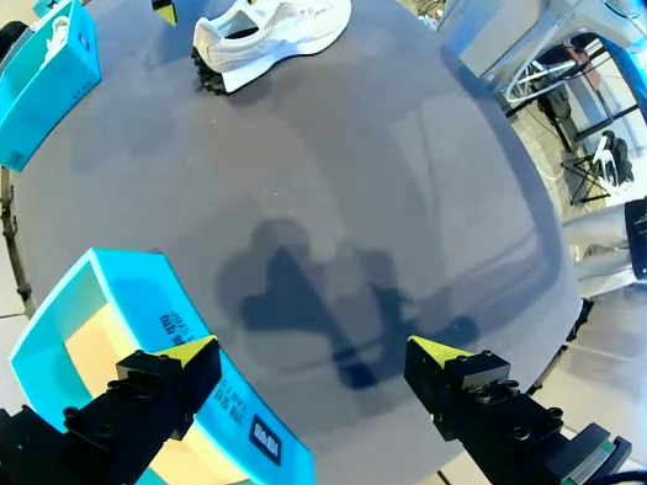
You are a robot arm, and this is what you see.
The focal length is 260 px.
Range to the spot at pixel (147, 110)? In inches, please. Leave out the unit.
12.1
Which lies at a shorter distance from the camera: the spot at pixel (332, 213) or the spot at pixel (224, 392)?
spot at pixel (224, 392)
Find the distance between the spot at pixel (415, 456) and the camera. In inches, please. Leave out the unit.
12.5
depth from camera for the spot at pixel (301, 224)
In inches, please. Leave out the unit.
12.7
